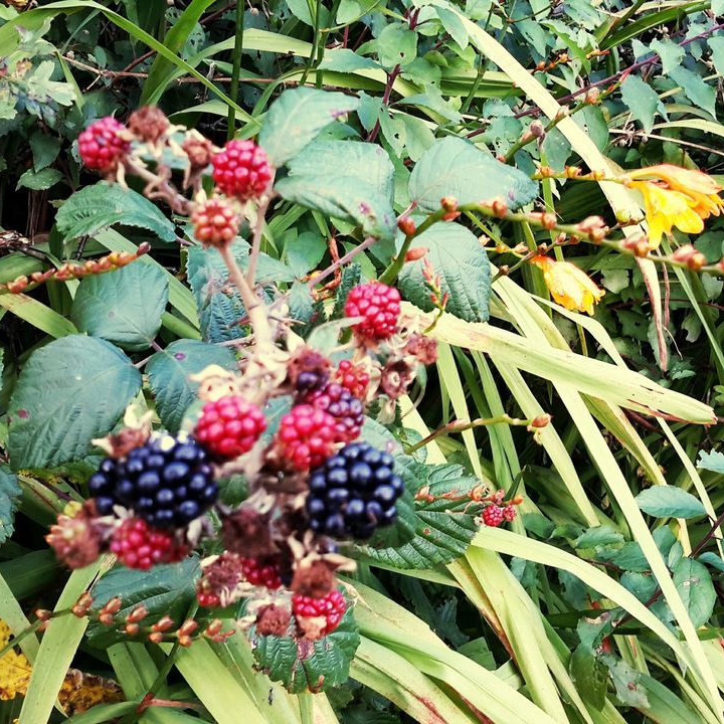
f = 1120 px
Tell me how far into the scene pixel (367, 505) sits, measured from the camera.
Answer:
180 millimetres.
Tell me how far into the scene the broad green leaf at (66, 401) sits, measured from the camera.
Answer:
253 millimetres.
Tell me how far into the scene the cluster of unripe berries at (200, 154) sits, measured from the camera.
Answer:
202 millimetres.
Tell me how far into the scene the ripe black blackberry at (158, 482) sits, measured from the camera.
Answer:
173 millimetres.
